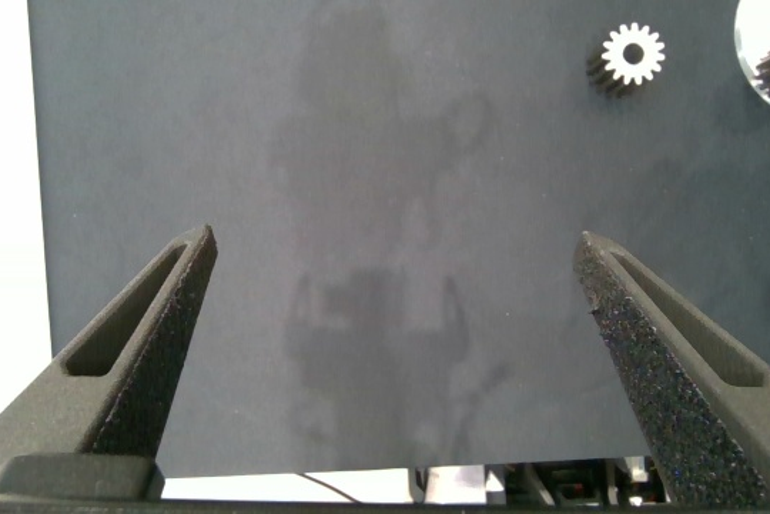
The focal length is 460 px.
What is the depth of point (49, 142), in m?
0.353
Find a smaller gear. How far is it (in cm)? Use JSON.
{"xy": [623, 64], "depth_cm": 31.7}
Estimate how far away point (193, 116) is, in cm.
35.0
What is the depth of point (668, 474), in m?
0.086
